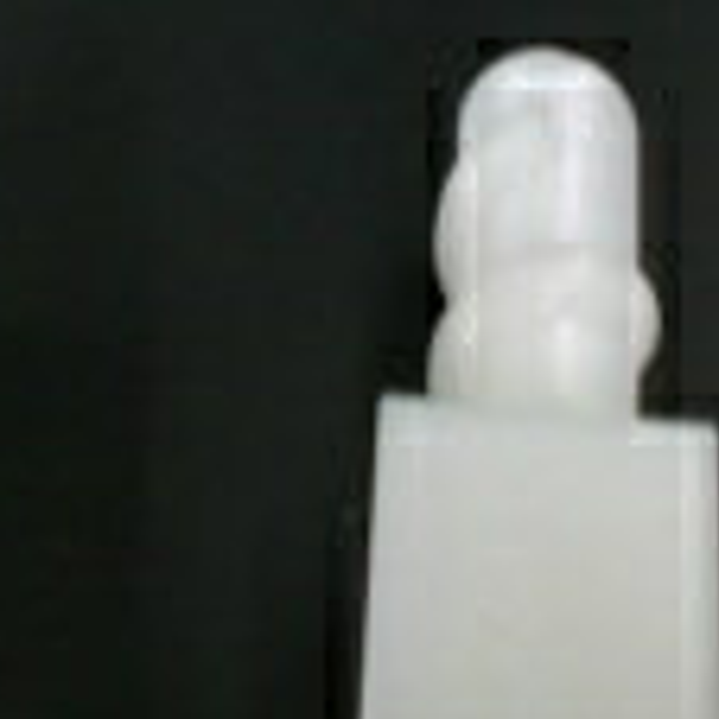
### Judge whether pixel (28, 384) lies more than 200 mm away from the camera. Answer yes or no.
No.

### quick q: pixel (143, 124) under 110 mm from the cam? Answer yes or no.
No.

### how about pixel (314, 658), is it farther than 200 mm from the camera
Answer yes or no.
No.

